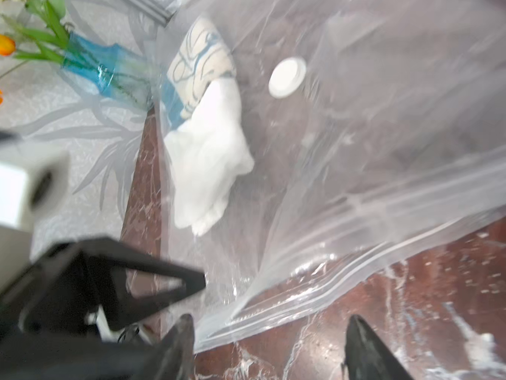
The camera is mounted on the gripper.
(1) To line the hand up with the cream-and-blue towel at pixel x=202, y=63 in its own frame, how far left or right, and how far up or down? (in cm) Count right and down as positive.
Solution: -12.5, -5.7
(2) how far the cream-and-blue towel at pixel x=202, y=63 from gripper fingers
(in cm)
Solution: 45.0
